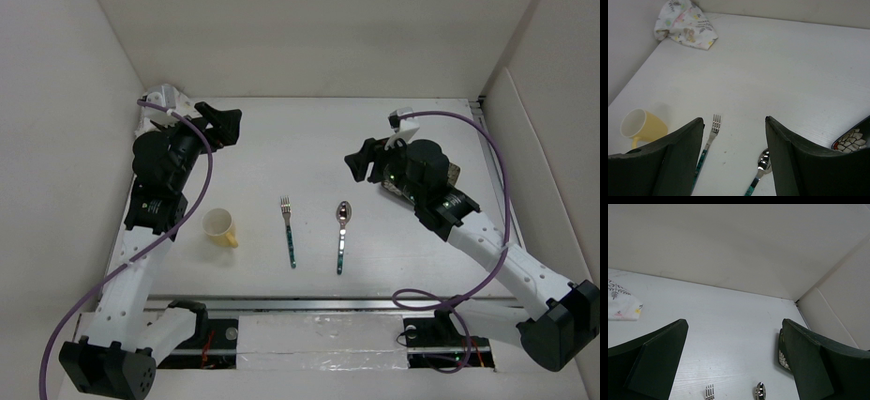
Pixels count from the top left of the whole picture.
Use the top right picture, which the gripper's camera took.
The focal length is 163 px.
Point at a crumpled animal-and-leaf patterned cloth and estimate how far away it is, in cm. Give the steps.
Pixel: (686, 23)
Edge pixels: (658, 17), (713, 28)
Span in pixels = √((713 - 658)² + (28 - 17)²) = 56 px
Real span ≈ 23.7 cm
Depth = focal length × real span / span in pixels = 163 × 23.7 / 56 = 69.0 cm
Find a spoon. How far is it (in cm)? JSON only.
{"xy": [763, 163], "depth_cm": 36.4}
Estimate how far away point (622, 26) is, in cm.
60.2
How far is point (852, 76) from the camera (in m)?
0.41
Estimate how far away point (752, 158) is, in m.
0.39
